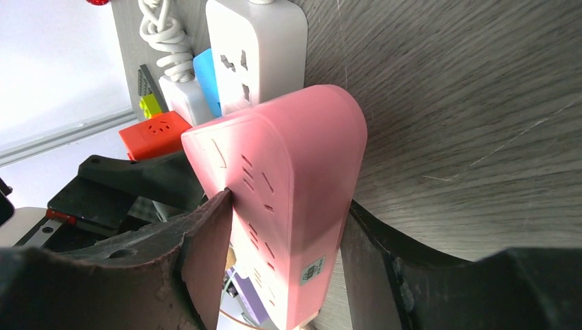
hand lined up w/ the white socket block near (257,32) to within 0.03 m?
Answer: no
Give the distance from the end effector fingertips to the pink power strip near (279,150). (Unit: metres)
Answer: 0.061 m
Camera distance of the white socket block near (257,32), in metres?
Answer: 0.132 m
